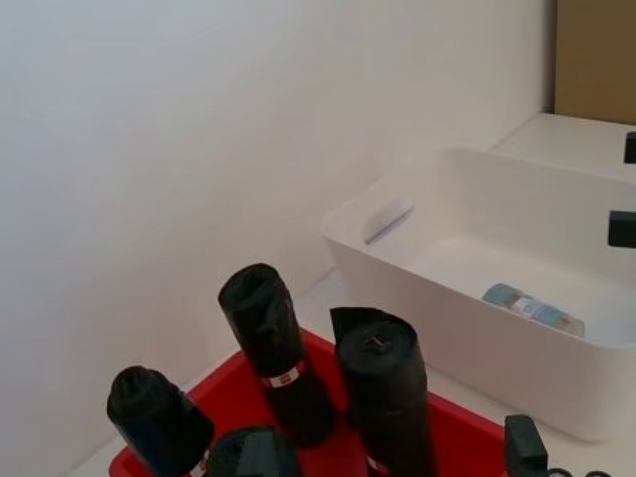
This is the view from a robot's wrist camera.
- Of the surface at [273, 30] and the surface at [402, 230], is the latter farther from the camera?
- yes
- Guess how far the surface at [310, 417] is from the lens. (Unit: meters) Tell me briefly.
- Depth: 0.430 meters.
- What depth does the camera see the white box at pixel [393, 227] at? (Unit: meters) Answer in a sentence.
- I'd estimate 0.596 meters.
- In this picture, how far from the camera is the surface at [42, 247]? (Unit: meters) Tell me briefly.
- Looks like 0.437 meters.
- How far does the surface at [233, 172] lie from the point of view of this shot? (Unit: meters) Answer in a sentence.
- The camera is 0.536 meters from the surface at [233, 172].
- Could you estimate how far the surface at [602, 384] is from the camera? (Unit: meters) Answer in a sentence.
- The depth is 0.348 meters.
